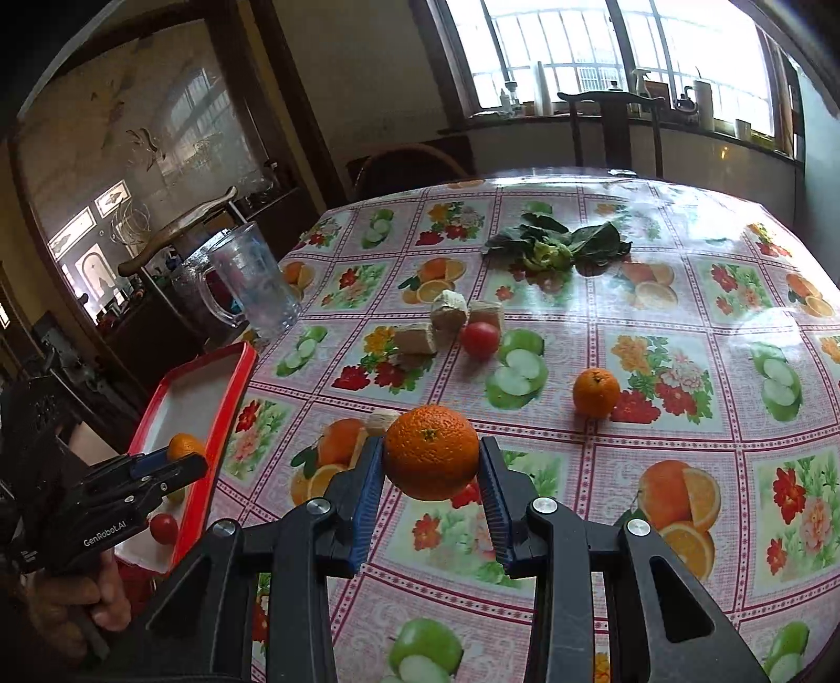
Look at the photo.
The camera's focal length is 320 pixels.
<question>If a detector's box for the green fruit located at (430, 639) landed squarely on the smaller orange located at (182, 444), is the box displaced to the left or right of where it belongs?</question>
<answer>left</answer>
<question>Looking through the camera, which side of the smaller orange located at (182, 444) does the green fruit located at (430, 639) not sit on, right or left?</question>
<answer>left</answer>
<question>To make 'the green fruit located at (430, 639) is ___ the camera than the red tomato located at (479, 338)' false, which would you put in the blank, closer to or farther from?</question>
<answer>farther from</answer>
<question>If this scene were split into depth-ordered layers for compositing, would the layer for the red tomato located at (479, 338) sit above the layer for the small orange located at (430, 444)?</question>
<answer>no</answer>
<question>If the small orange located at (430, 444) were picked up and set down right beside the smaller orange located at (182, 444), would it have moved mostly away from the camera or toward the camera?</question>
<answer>away from the camera</answer>
